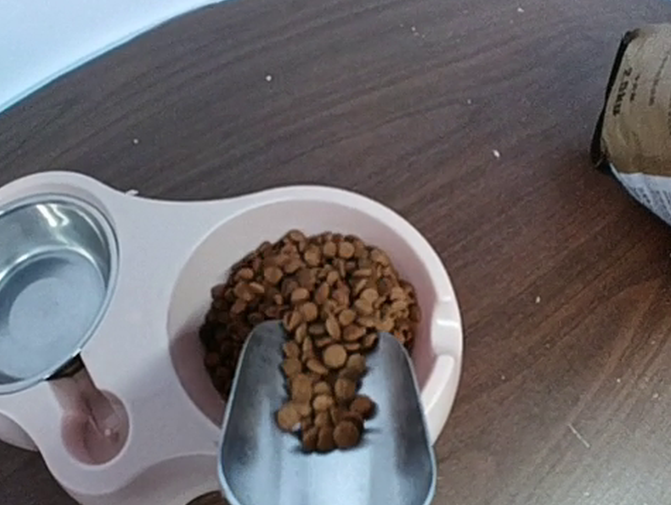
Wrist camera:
(1) How far into the scene is pixel (130,492), counting from the camera in cm? Number only.
Solution: 16.6
(2) How far into the scene is pixel (263,169), counting from the camera in cm? Number only.
Solution: 30.6
(3) How far into the scene is pixel (117,212), counting from the camera in cm? Number only.
Solution: 22.5
(4) How far into the scene is pixel (342,2), counting from the camera in cm? Number only.
Solution: 41.3
(5) How far into the scene is pixel (115,154), counting from the camera in cm? Number only.
Solution: 31.1
(6) How far into the scene is pixel (440,246), counting from the camera in cm? Number only.
Solution: 28.2
(7) how far away is pixel (572,150) from the camera in this shot
Report lengths in cm. Number only.
Solution: 33.1
